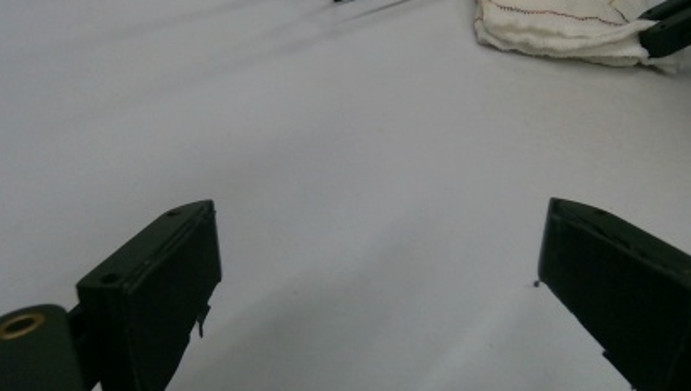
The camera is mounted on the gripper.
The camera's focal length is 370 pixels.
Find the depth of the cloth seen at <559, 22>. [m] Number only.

0.251

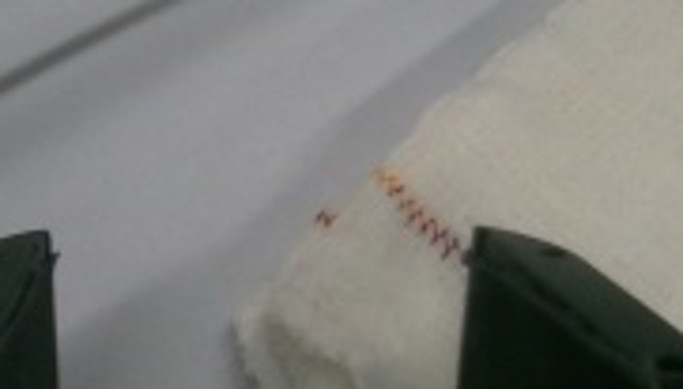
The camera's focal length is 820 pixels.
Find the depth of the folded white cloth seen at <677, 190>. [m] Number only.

0.149

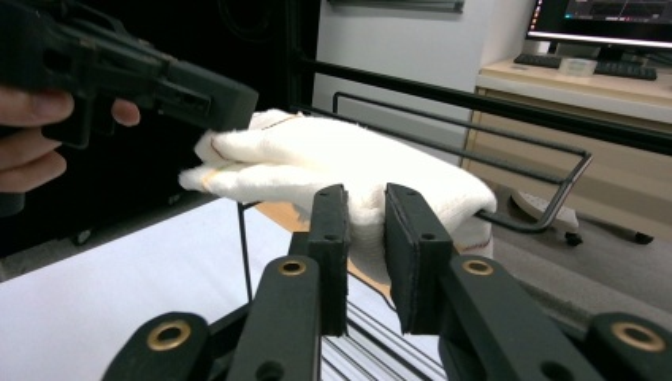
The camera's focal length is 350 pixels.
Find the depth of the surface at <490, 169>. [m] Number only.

1.359

